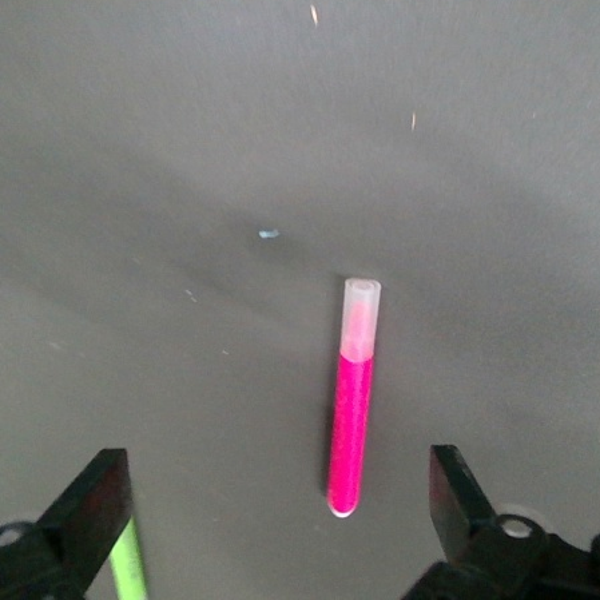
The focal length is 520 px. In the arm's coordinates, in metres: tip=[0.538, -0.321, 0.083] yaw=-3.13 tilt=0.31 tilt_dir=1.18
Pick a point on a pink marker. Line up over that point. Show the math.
Pink marker: pixel (361, 291)
Going straight down, the gripper lands at: (314, 348)
Gap right in the picture ≈ 0.021 m
Gap up in the picture ≈ 0.032 m
Picture right, in the arm's axes = (cos(yaw), sin(yaw)) = (cos(-3.13), sin(-3.13)) = (-1.000, -0.012)
Picture up, in the arm's axes = (-sin(yaw), cos(yaw)) = (0.012, -1.000)
Move = gap right × picture right + gap up × picture up = 0.021 × (-1.000, -0.012) + 0.032 × (0.012, -1.000) = (-0.021, -0.032) m
Goal = tip + move = (0.538, -0.321) + (-0.021, -0.032) = (0.517, -0.353) m
Distance to move = √((-0.021)² + (-0.032)²) = 0.038 m
Lined up already (within 0.02 m)? 0.038 ≥ 0.02, so no
